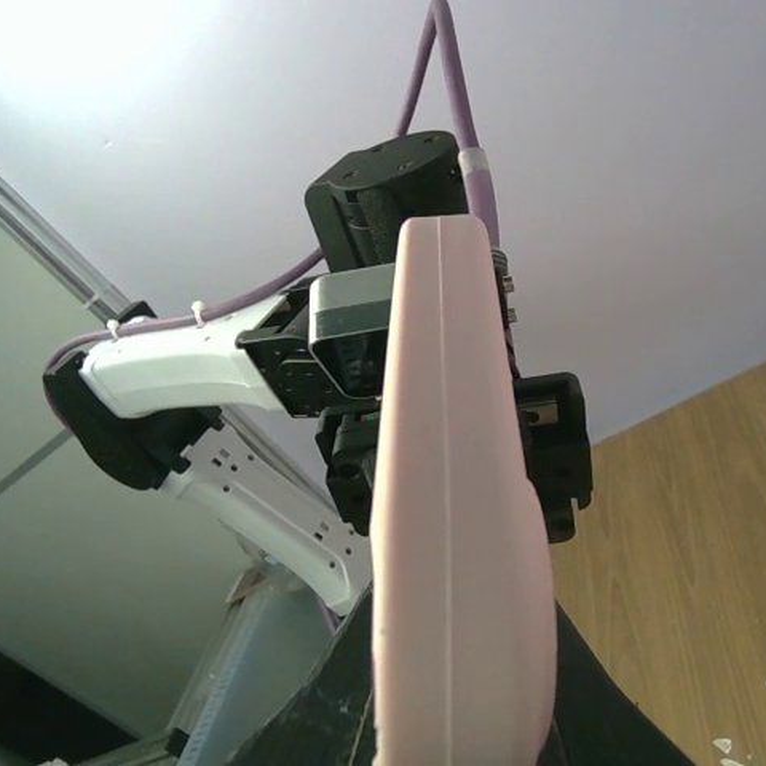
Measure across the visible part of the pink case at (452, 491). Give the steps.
True size ≈ 1.7 cm
Edges: (374, 493), (532, 489)
Size in the image = √((532 - 374)² + (493 - 489)²) = 158 px
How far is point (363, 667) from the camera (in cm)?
6.4
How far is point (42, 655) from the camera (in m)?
1.318
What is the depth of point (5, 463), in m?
1.022
